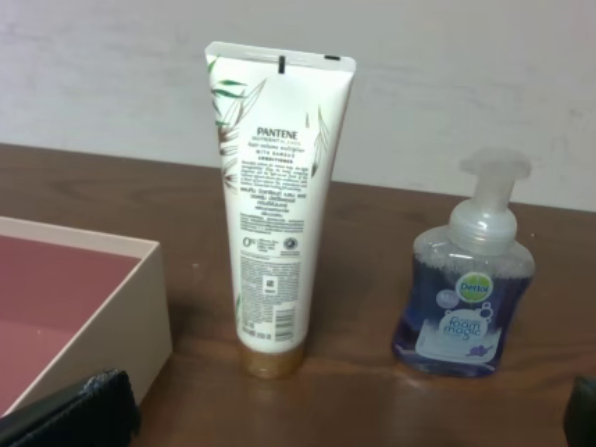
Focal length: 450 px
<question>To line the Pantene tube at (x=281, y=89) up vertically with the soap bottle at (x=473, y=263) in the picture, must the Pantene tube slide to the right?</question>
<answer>Yes</answer>
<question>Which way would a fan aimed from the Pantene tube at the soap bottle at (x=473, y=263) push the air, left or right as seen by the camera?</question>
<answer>Right</answer>
